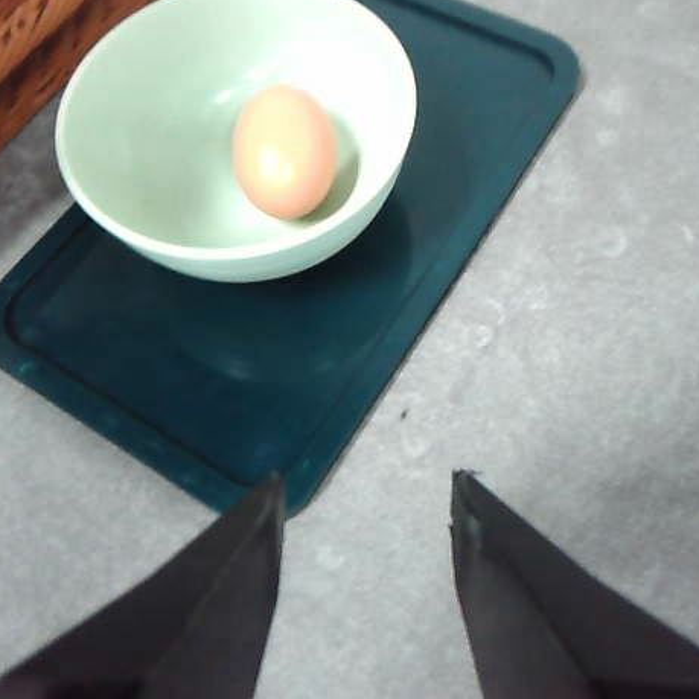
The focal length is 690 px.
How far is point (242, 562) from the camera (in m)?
0.09
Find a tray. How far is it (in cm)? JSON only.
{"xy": [322, 349], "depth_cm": 27.9}
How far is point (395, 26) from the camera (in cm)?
35.0
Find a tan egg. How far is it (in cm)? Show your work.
Location: (287, 150)
Edges: (285, 84), (285, 218)
Size in the image = 218 - 84 = 134 px
True size ~ 5.5 cm
Distance from the camera = focal length * true size / size in the image = 690 * 5.5 / 134 = 28.3 cm
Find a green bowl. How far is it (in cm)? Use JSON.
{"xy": [154, 128], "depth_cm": 29.6}
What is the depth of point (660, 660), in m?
0.07
